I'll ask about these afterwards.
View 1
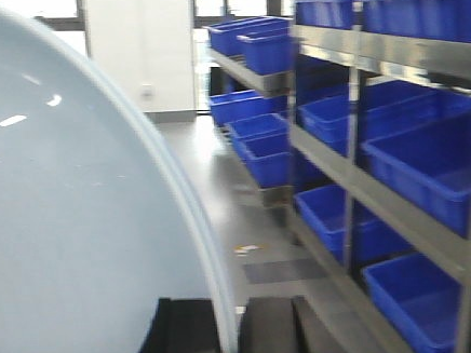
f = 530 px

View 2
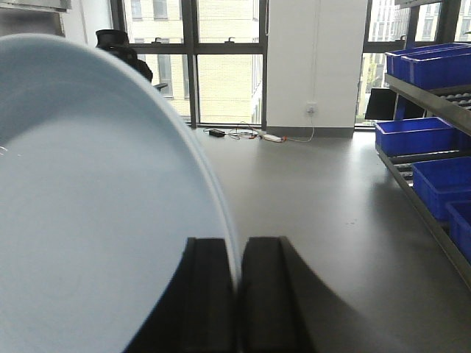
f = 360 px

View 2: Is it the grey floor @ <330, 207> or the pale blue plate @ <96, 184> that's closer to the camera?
pale blue plate
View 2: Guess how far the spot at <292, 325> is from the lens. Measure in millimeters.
78
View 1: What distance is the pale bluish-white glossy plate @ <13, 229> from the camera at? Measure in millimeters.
148
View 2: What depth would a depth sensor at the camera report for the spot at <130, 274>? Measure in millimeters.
154
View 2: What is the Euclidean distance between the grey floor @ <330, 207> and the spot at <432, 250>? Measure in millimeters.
637
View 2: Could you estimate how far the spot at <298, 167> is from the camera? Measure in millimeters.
3036
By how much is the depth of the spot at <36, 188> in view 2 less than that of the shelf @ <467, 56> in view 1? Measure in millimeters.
962
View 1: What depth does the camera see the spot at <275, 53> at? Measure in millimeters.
2502
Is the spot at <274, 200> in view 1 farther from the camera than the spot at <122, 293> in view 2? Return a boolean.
True
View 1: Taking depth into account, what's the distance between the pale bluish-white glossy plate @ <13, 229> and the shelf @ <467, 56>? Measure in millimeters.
1147
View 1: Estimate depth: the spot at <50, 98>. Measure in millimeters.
144
